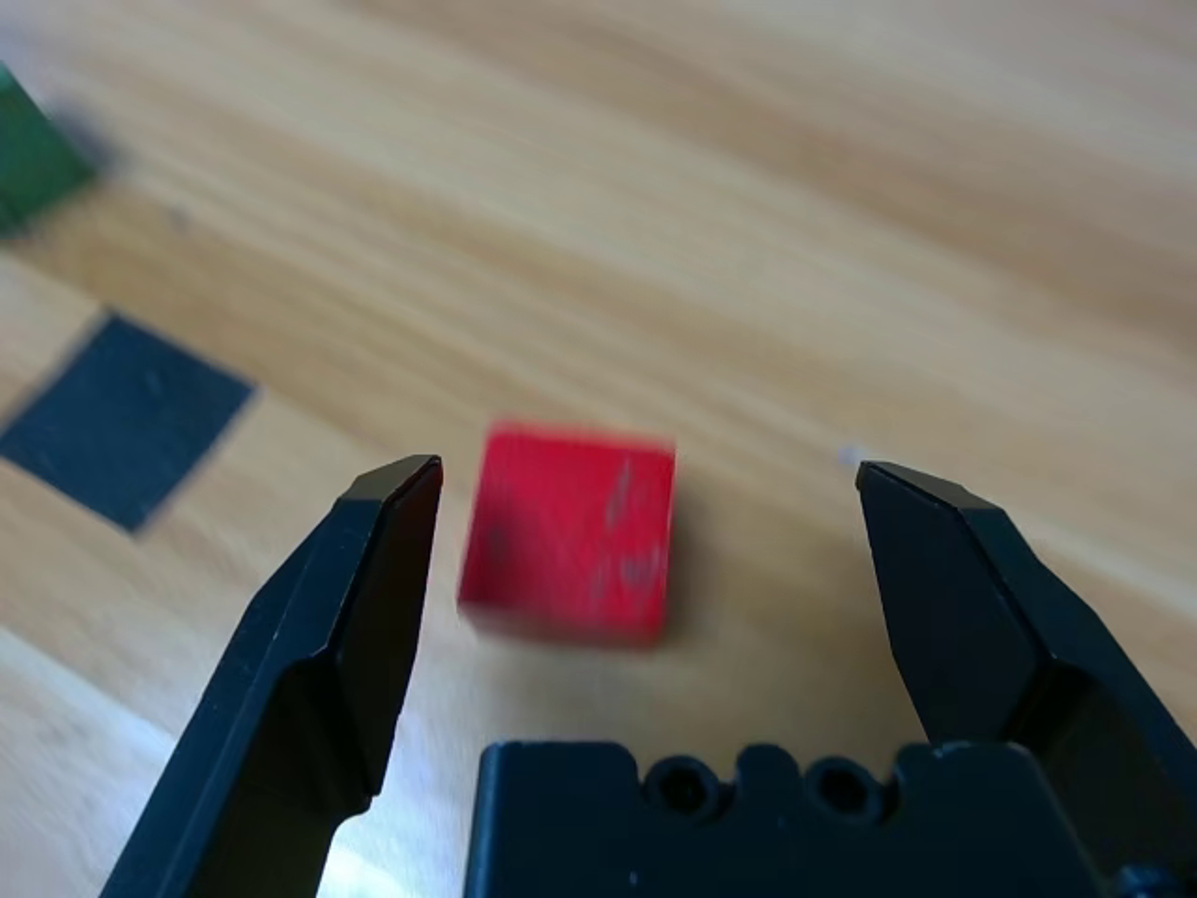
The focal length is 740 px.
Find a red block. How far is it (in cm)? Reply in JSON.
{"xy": [569, 532], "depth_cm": 14.0}
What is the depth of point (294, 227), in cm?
22.2
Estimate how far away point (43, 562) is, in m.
0.178
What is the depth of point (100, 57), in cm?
25.2
